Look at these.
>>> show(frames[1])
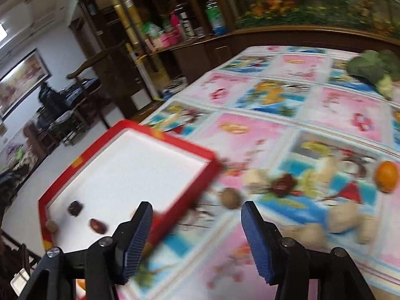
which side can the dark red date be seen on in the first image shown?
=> right
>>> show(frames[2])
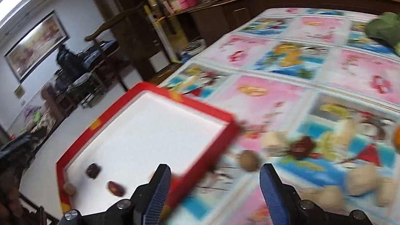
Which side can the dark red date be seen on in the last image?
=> right
